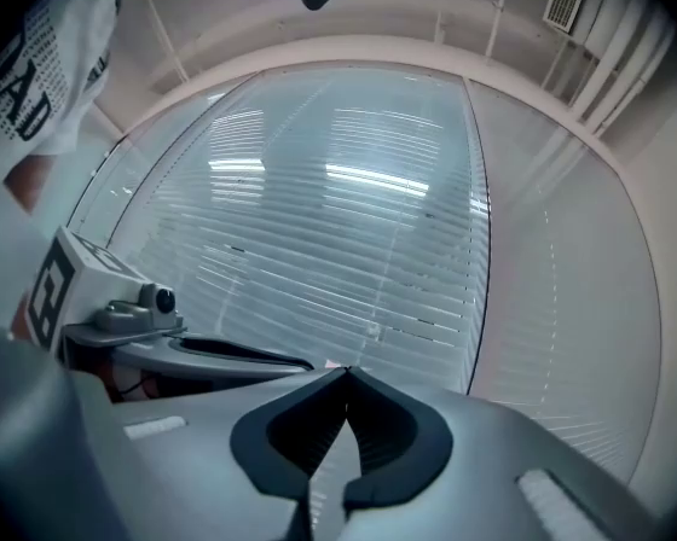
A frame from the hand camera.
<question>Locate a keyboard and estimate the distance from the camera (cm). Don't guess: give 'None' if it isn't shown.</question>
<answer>None</answer>
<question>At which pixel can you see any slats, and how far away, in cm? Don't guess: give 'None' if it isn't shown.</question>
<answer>[323, 227], 32.8 centimeters</answer>
